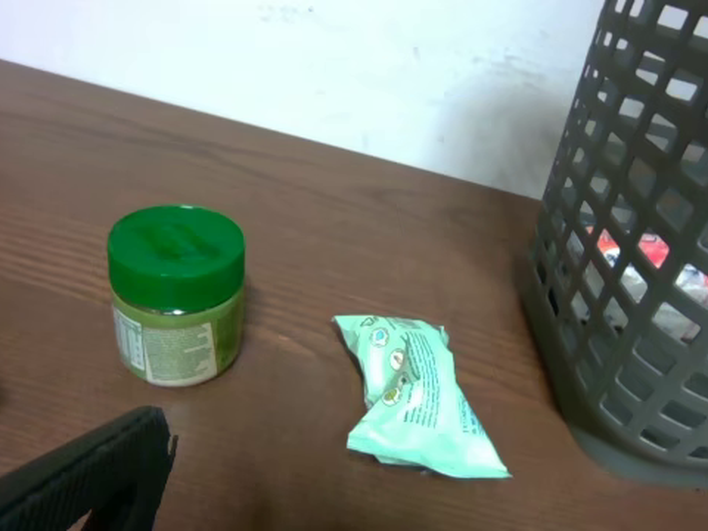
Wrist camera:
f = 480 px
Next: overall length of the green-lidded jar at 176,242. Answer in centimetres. It's about 9.9 cm long.
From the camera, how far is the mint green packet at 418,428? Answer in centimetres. It's roughly 24.0 cm from the lens.
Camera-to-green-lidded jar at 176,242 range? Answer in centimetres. The depth is 24.4 cm.
